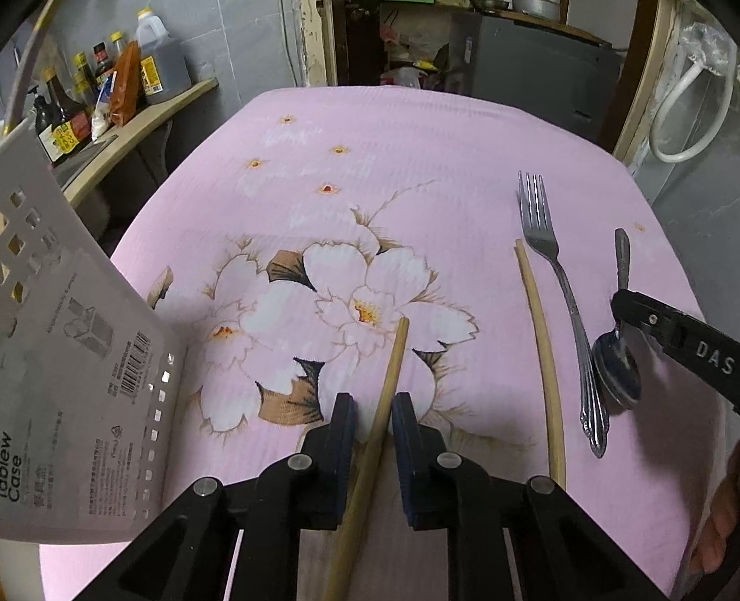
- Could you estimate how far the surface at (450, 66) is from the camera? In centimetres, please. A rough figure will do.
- 96 centimetres
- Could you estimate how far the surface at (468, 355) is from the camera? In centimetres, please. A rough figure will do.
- 13 centimetres
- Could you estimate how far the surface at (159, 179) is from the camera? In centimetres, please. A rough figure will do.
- 58 centimetres
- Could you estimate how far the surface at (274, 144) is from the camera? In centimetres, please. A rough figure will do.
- 22 centimetres
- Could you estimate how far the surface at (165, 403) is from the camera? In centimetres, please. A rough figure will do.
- 12 centimetres
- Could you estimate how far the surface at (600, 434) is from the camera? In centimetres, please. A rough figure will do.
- 11 centimetres
